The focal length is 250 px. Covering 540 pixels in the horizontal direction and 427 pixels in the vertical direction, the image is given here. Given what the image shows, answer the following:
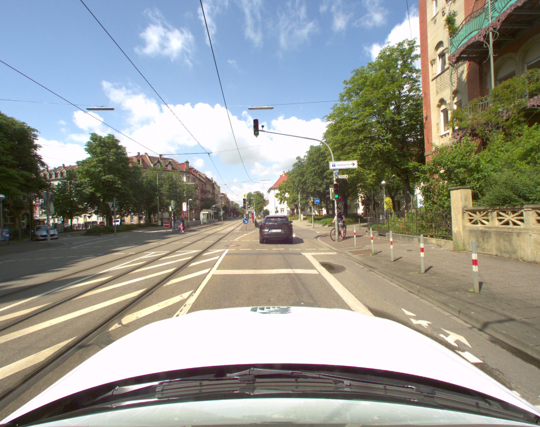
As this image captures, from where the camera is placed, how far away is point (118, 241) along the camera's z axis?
61.1ft

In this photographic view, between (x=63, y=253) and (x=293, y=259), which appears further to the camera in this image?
(x=63, y=253)

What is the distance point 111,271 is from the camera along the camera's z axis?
7126 millimetres

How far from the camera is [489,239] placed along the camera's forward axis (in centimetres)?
717

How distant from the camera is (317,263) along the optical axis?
782cm

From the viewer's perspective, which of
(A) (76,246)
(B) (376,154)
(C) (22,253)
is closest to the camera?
(C) (22,253)

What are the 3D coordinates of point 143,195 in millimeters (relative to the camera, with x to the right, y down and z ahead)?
(-20371, -2856, 39687)

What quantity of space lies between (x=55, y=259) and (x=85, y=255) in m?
1.08

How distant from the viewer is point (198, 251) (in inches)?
431

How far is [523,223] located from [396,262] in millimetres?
3146

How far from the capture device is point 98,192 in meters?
31.6

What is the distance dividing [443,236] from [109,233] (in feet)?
108

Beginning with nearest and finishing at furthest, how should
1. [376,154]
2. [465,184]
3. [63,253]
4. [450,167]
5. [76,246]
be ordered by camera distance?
[465,184]
[450,167]
[63,253]
[76,246]
[376,154]

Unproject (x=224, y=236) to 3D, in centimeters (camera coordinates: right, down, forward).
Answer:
(-346, 171, 1874)

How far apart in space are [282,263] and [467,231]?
19.4 ft

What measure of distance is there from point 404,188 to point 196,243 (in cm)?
1868

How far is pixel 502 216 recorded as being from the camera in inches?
269

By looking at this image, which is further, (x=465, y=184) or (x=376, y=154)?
(x=376, y=154)

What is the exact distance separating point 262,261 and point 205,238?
31.6 feet

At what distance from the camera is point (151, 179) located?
1703 inches

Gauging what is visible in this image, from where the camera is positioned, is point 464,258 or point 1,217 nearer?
point 464,258

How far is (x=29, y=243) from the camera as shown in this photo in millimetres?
20018

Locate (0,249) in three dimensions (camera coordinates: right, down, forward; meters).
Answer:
(-17.30, 2.28, 15.68)
